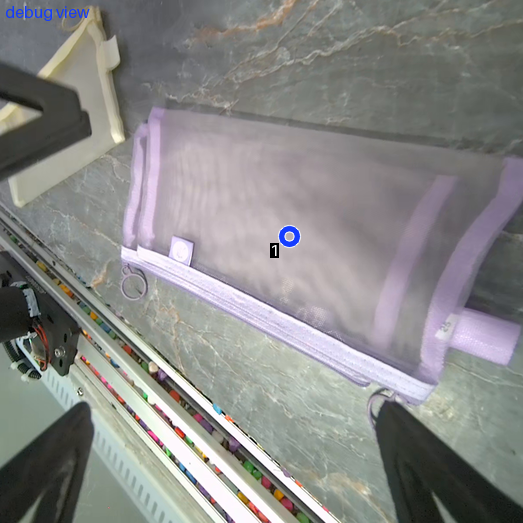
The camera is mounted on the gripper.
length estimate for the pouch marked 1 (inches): 10.0
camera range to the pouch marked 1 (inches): 7.6
